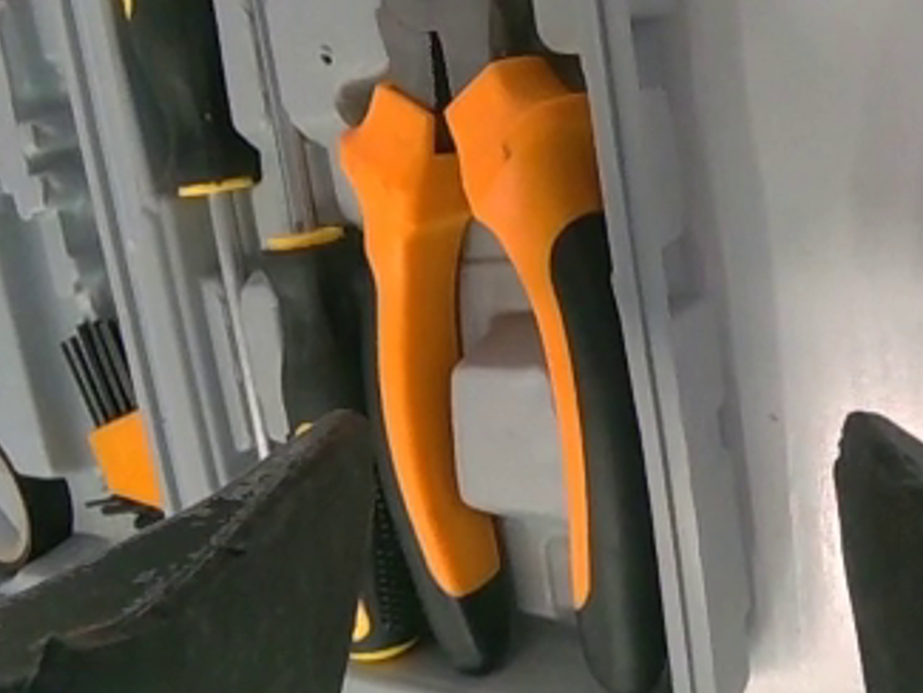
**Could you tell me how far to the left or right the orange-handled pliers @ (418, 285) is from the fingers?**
3.1 centimetres left

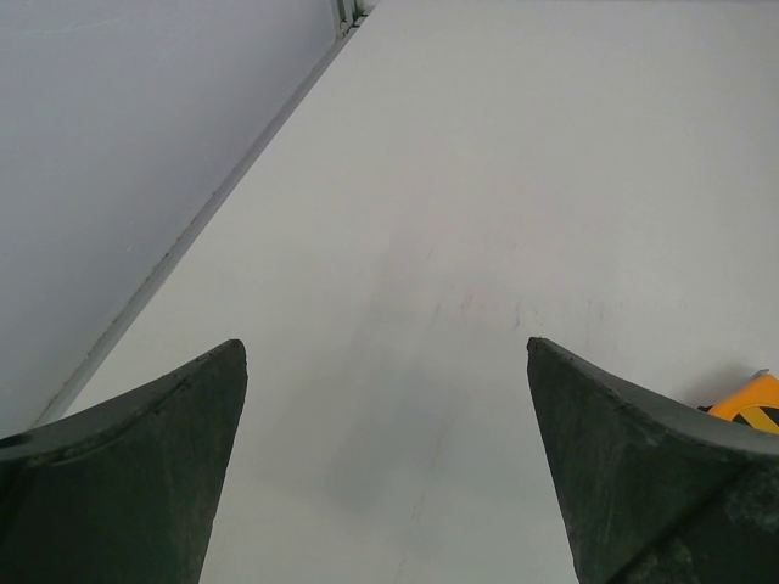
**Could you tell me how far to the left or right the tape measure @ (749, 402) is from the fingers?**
16.6 centimetres right

